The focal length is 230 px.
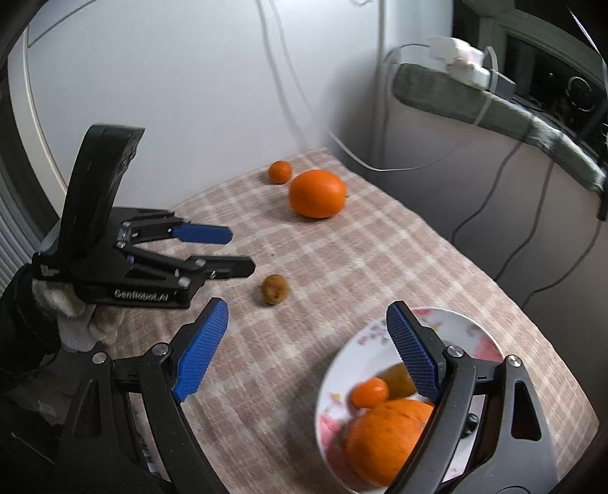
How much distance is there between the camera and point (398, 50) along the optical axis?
0.35 m

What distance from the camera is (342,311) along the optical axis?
0.22 metres

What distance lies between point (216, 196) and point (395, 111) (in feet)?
1.29

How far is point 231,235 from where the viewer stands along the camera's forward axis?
0.23 metres

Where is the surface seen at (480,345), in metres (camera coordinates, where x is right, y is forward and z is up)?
(0.161, 0.154, -0.098)

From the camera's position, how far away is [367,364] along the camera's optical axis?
0.17 metres

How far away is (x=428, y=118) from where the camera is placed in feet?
1.15

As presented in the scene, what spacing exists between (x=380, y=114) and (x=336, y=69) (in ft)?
0.51

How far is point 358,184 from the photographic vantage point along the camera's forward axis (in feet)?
1.20

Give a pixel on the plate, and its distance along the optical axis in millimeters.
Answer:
(471, 334), 163 millimeters

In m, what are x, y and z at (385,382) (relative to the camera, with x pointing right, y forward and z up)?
(0.063, 0.153, -0.113)

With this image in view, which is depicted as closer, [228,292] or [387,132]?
[228,292]

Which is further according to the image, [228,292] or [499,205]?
[499,205]

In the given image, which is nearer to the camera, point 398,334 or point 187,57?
point 398,334

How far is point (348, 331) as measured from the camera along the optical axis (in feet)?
0.68

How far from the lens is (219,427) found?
0.14 m

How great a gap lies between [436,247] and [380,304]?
119 millimetres

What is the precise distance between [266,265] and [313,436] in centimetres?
18.7
